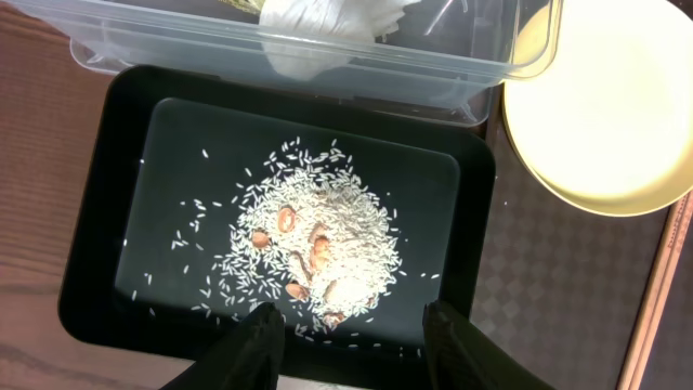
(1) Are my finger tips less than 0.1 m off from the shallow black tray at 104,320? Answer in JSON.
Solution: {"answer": false}
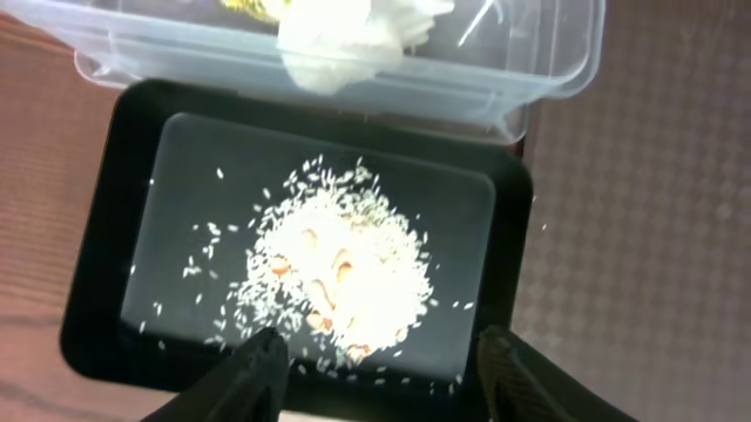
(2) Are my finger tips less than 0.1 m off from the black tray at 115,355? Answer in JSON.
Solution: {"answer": false}
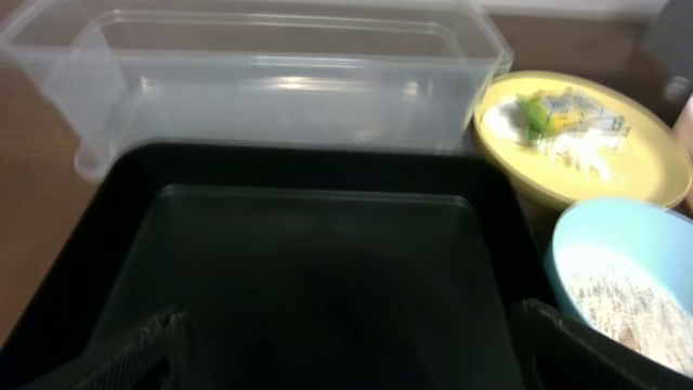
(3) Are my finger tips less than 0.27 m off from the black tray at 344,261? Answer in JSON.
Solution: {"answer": true}
